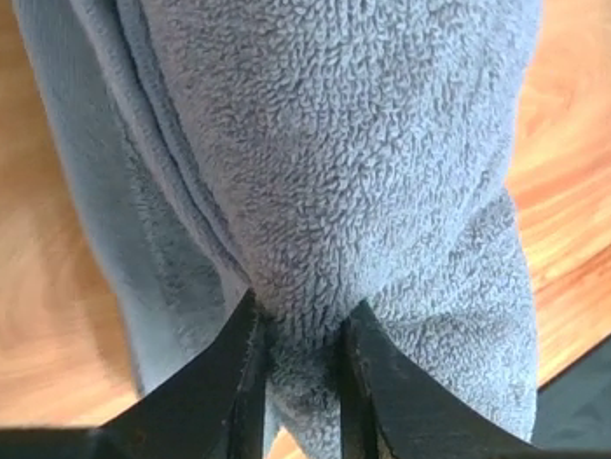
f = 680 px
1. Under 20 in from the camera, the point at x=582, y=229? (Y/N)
Y
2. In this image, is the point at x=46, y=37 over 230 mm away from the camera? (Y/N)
N
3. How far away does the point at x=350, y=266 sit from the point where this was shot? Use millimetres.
119 mm
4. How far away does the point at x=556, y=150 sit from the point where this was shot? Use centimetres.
31.0 cm
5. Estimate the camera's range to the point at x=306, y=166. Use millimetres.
110 mm
